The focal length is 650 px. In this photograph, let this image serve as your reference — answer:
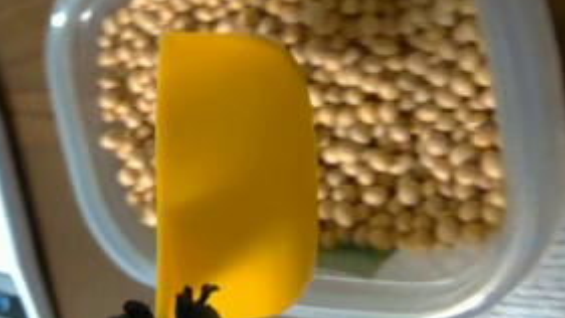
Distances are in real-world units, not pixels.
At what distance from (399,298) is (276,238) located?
0.218 feet

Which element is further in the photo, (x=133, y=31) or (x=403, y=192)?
(x=133, y=31)

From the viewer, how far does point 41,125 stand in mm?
364

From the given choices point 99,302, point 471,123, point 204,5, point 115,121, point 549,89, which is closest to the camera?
point 549,89

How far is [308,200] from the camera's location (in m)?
0.127

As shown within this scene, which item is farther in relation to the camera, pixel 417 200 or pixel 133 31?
pixel 133 31

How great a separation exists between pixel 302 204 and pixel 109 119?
13.0 cm

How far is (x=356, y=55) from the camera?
189 mm

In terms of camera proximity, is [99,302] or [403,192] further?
[99,302]

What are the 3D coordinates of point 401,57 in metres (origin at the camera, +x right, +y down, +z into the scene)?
(0.031, -0.028, 0.184)

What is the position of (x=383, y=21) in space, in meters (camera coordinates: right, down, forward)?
(0.026, -0.038, 0.184)

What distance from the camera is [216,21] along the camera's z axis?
20.9 cm

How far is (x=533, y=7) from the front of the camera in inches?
5.72

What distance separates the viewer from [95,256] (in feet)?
1.206

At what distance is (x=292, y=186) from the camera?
0.411 feet

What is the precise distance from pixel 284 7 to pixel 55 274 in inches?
10.87

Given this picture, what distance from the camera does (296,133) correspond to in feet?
0.421

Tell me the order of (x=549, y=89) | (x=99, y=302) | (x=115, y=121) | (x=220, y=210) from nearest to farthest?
(x=220, y=210) → (x=549, y=89) → (x=115, y=121) → (x=99, y=302)

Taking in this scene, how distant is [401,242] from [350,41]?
58 millimetres

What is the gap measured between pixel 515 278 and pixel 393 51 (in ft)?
0.212

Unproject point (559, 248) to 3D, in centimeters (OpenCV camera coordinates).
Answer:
(8.5, 2.8, 22.8)

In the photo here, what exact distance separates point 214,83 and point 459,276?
8.3cm

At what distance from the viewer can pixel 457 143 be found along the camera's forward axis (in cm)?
18.4
